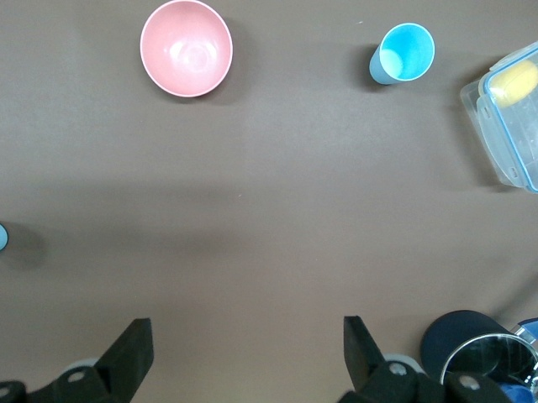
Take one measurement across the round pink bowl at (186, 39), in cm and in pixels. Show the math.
Real size ≈ 13.4 cm
Opposite edges: (140, 48), (232, 48)
Apparent size = 232 − 140 = 92 px
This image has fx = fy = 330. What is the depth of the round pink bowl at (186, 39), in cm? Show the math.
Depth = focal length × real size / apparent size = 330 × 13.4 / 92 = 48.1 cm
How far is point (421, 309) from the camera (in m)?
0.602
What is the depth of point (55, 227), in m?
0.574
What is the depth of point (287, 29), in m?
0.521
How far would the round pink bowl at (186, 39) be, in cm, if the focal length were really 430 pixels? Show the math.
Depth = focal length × real size / apparent size = 430 × 13.4 / 92 = 62.6 cm
